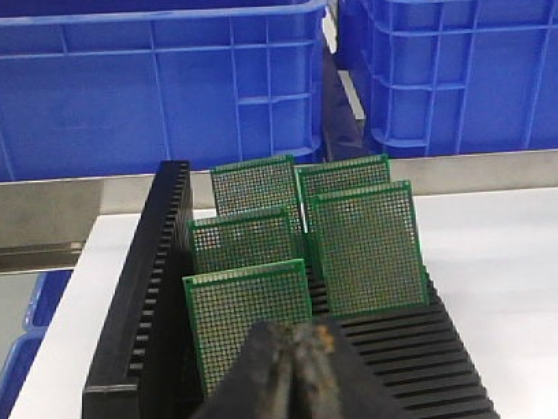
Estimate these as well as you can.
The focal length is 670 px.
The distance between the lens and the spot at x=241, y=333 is 0.33 m.
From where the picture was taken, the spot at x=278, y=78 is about 0.57 m away.
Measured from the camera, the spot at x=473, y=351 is 0.42 m away.
